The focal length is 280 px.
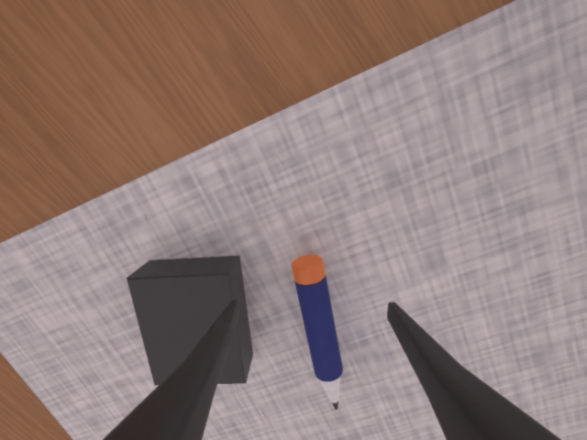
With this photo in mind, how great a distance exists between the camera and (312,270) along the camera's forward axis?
0.477 feet

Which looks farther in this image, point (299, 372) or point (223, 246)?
point (299, 372)

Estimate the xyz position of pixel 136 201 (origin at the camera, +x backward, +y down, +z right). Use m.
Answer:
(-0.157, -0.011, -0.089)

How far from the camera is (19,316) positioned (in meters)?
0.18

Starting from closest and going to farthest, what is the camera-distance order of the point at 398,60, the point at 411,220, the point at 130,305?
1. the point at 398,60
2. the point at 411,220
3. the point at 130,305

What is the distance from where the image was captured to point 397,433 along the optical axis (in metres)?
0.20

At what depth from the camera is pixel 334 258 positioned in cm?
16.2

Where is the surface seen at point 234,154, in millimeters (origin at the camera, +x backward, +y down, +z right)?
(-148, -35, -31)

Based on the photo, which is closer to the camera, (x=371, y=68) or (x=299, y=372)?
(x=371, y=68)

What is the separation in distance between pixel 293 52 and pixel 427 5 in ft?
0.21

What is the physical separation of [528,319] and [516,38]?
15.4cm

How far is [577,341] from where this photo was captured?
170mm

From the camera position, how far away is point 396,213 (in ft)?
0.50

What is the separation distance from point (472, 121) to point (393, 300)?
4.16 inches

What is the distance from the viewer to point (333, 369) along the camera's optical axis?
0.16 m

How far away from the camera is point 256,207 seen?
0.510ft
